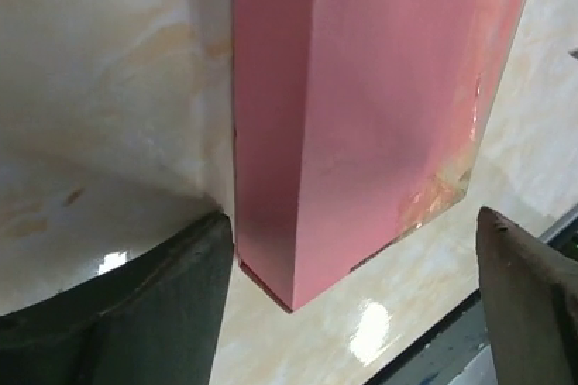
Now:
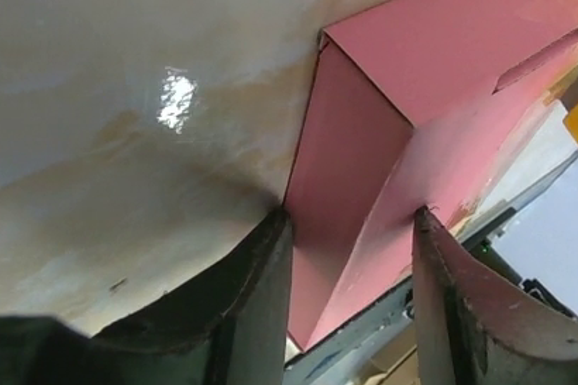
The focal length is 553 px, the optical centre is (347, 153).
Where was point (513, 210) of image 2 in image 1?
out of view
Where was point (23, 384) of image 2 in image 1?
on the gripper
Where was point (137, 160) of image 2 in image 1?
[23, 6]
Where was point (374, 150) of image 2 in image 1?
out of view
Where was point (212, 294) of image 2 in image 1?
on the gripper
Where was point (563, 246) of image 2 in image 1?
out of view
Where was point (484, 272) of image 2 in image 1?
on the gripper
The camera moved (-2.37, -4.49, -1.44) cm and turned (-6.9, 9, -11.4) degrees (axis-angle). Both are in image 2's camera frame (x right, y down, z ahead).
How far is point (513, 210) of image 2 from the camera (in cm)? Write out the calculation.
Match in image 1: out of view, so can't triangulate
Estimated depth ≈ 66.1 cm
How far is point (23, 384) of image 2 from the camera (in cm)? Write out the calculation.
Match in image 1: it moves with the camera, so can't triangulate
Estimated depth ≈ 3.4 cm
